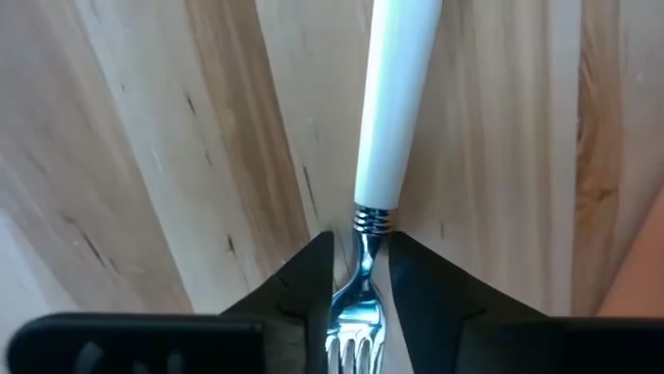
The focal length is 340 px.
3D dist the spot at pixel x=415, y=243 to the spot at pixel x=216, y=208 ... 2.3in
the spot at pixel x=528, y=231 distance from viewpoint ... 4.2in
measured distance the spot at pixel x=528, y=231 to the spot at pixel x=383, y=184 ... 2.1in
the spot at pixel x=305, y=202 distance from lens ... 3.9in
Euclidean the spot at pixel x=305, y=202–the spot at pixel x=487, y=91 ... 2.3in
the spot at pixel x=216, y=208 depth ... 3.8in
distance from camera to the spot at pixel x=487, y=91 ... 3.6in
